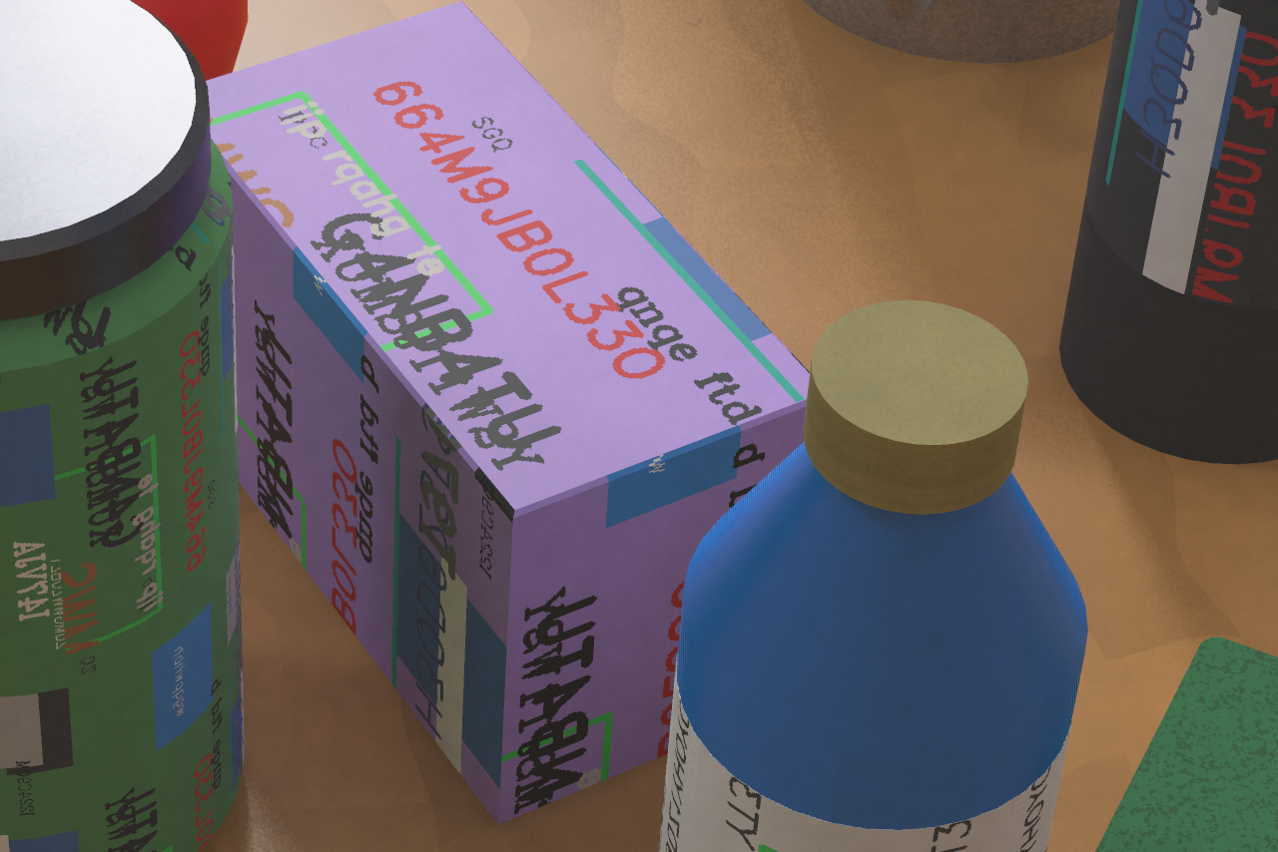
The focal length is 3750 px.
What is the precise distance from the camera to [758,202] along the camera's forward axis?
2.573ft

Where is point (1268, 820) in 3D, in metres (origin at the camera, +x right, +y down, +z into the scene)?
(0.104, 0.065, 0.616)

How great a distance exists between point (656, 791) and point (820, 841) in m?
0.12

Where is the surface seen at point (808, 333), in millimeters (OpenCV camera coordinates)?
(34, -19, 754)

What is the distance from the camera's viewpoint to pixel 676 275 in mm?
647

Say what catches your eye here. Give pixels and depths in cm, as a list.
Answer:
- box [485,393]: 62.2 cm

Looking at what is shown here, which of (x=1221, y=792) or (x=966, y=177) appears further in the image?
(x=966, y=177)

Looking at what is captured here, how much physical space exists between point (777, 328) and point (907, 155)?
65mm

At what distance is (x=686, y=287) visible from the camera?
2.117ft

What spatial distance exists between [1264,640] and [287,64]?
210mm

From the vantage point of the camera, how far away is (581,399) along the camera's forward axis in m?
0.62

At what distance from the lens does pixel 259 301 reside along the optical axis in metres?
0.67

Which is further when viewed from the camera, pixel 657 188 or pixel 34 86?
pixel 657 188

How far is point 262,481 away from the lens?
70.0 cm

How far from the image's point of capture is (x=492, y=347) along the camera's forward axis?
63.1 centimetres

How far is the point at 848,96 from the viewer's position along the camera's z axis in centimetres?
81.3

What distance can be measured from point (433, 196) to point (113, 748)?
4.70 inches

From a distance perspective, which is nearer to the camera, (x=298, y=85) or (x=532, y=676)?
(x=532, y=676)
